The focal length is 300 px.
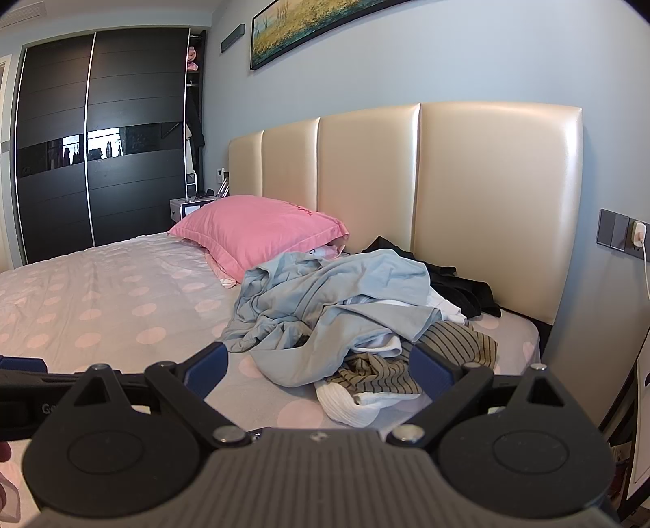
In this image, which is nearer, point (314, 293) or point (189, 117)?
point (314, 293)

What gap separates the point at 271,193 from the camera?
144.2 cm

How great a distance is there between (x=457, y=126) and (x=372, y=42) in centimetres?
54.8

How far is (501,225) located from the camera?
2.112 feet

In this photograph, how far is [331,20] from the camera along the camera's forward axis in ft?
3.15

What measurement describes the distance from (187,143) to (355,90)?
6.195ft

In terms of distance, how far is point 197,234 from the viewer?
3.866 feet

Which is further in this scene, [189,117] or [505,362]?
[189,117]

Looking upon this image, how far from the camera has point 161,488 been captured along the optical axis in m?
0.04

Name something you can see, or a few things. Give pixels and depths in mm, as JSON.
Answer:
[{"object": "white ribbed garment", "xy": [345, 405], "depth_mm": 370}, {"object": "cream headboard", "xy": [487, 194], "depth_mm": 656}, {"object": "dark sliding wardrobe", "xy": [102, 146], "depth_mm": 1817}, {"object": "pink pillow", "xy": [259, 231], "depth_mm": 985}, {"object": "striped olive garment", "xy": [447, 345], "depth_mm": 414}, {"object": "crumpled light blue garment", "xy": [325, 296], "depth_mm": 518}]

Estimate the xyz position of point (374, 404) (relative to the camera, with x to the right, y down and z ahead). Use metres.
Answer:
(0.068, 0.167, 0.362)

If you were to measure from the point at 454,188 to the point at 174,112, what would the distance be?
243.7 cm

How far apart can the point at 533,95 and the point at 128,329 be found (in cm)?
116.0

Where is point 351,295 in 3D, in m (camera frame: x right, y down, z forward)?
(0.047, 0.032, 0.478)

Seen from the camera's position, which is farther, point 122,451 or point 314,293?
point 314,293

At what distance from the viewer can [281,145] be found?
1.30 m

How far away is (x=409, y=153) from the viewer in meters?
0.81

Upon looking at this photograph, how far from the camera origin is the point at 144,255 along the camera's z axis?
116.7 centimetres
